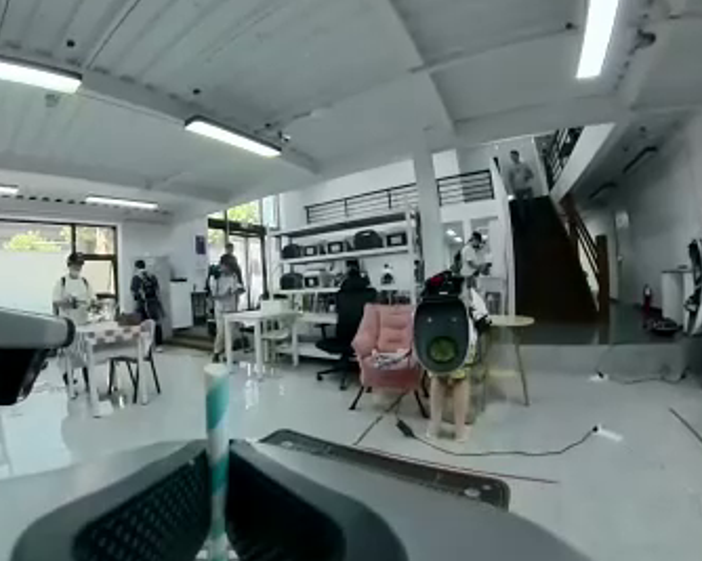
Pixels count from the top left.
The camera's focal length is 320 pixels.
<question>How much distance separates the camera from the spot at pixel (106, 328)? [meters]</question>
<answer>approx. 2.073 meters</answer>
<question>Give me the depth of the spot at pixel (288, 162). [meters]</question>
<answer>approx. 3.966 meters</answer>
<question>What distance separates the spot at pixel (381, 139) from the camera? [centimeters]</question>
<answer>approx. 408.1 centimeters</answer>
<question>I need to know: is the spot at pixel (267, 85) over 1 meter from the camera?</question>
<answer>yes</answer>
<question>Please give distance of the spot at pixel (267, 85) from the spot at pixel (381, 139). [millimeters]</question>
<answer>approx. 1886 millimeters</answer>
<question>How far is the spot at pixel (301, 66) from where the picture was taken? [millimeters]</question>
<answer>approx. 2373 millimeters</answer>
